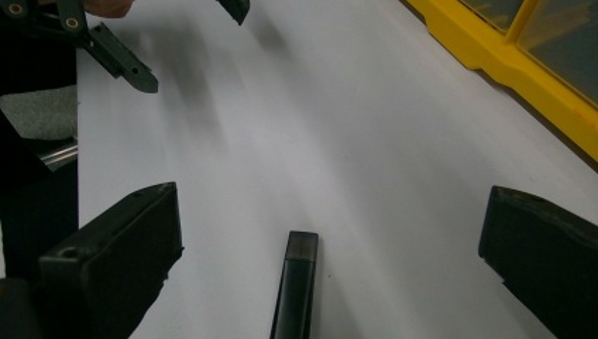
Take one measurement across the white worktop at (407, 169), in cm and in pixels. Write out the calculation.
True span ≈ 32.3 cm
Edge pixels: (79, 169), (591, 169)
Apparent span = 591 - 79 = 512 px
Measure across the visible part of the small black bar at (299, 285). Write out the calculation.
True span ≈ 1.7 cm
Edge pixels: (279, 284), (313, 287)
Apparent span = sqrt((313 - 279)^2 + (287 - 284)^2) = 34 px
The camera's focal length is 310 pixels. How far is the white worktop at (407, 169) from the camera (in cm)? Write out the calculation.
Depth = focal length * true span / apparent span = 310 * 32.3 / 512 = 19.6 cm
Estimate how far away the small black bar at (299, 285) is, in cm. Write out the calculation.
Depth = focal length * true span / apparent span = 310 * 1.7 / 34 = 15.5 cm
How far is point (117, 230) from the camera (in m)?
0.063
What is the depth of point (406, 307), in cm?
14.7
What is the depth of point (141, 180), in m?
0.207
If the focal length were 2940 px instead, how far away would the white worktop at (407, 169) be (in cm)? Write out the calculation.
Depth = focal length * true span / apparent span = 2940 * 32.3 / 512 = 185.5 cm
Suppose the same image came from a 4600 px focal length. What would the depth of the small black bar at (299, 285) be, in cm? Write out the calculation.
Depth = focal length * true span / apparent span = 4600 * 1.7 / 34 = 230.0 cm
